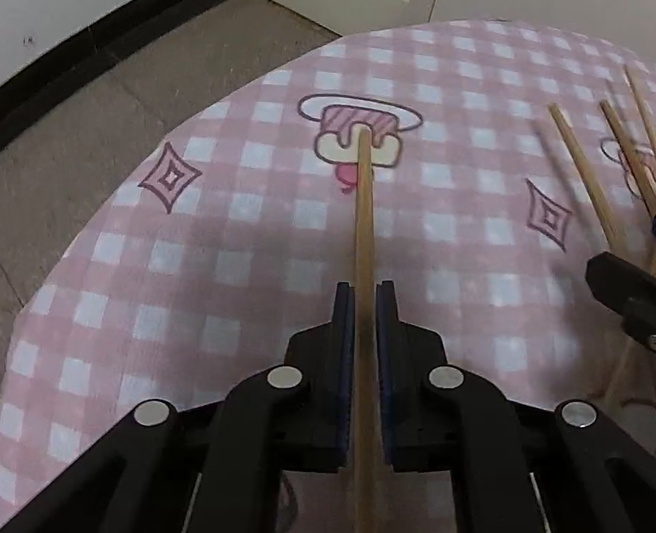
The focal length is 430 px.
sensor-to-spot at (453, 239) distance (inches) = 6.1
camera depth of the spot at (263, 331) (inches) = 5.3
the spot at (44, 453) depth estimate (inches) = 4.3
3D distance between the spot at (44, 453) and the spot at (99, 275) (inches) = 2.7
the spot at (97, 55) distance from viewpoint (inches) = 45.2
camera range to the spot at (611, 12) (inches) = 12.1
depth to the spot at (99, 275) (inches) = 5.4
